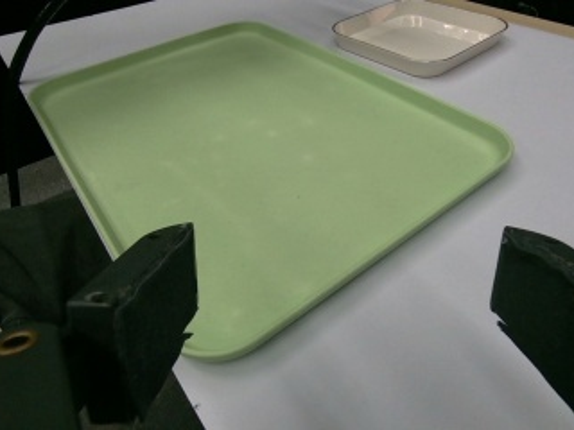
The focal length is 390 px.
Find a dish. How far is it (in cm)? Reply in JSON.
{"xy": [418, 33], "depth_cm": 44.1}
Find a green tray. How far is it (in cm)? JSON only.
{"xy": [257, 146], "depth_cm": 30.6}
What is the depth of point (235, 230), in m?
0.245
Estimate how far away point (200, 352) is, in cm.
18.3
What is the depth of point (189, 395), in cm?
17.8
